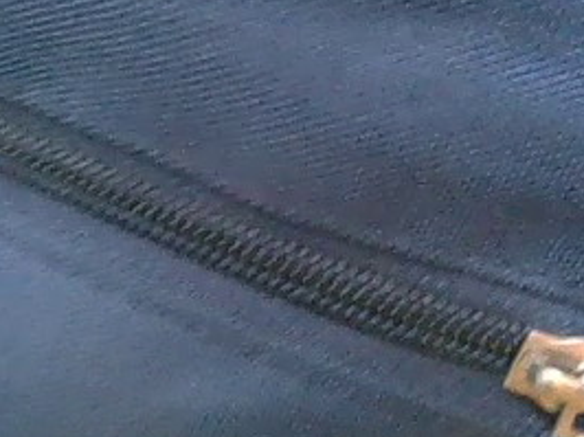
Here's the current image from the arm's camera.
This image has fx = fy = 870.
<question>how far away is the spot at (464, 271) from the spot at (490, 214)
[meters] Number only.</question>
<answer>0.008</answer>
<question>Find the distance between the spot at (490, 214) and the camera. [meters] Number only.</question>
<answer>0.103</answer>
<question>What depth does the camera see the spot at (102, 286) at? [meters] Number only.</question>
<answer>0.110</answer>
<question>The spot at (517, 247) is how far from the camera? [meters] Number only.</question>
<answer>0.105</answer>
